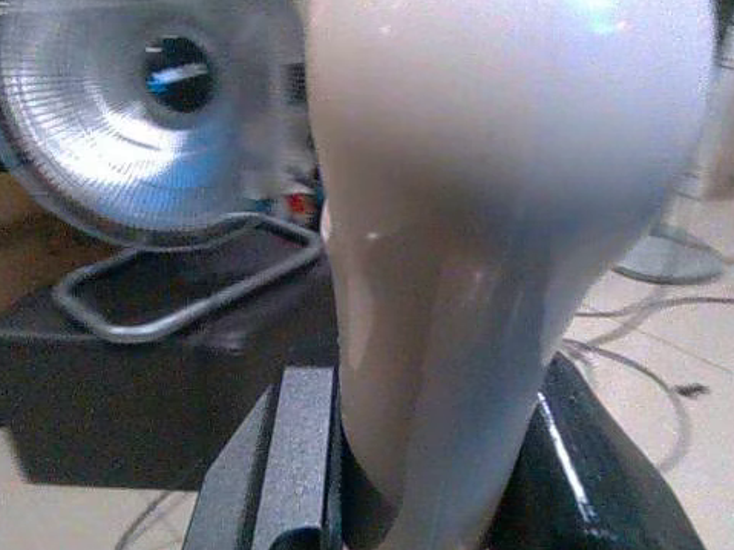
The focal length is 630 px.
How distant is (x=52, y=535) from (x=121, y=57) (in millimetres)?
655

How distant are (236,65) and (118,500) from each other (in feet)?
2.135

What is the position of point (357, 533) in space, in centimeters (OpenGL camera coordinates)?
(-0.1, -3.1, -7.4)

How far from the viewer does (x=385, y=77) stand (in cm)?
5.3

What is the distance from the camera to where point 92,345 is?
78.8cm

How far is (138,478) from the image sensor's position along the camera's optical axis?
0.915 m

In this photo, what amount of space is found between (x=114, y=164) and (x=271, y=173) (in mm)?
223

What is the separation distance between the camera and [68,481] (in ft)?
3.012

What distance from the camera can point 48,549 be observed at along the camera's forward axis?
0.836m

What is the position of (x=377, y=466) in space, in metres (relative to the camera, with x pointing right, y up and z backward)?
(0.001, -0.020, -0.065)

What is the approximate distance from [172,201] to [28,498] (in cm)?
50.6

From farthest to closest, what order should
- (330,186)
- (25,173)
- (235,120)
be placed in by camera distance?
(235,120), (25,173), (330,186)

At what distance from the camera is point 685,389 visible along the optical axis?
117.5 cm

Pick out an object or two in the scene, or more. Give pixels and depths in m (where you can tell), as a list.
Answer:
- black box [155, 363]
- round fan [123, 108]: 0.738 m

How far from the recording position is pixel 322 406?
0.069 m

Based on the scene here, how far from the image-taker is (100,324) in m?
0.782

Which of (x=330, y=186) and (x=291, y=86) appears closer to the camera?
(x=330, y=186)
